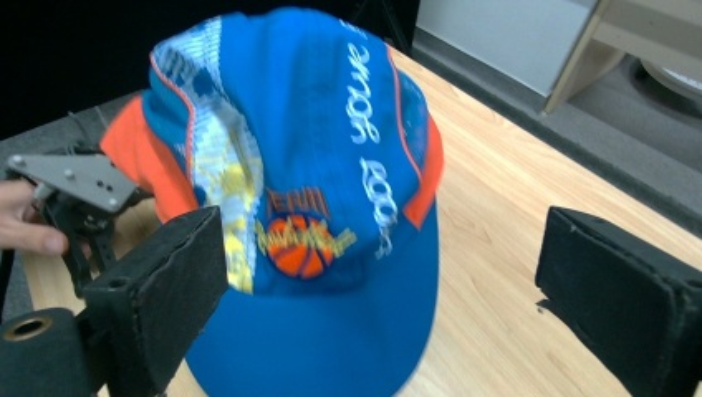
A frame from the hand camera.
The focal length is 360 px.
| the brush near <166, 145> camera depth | Brush not visible |
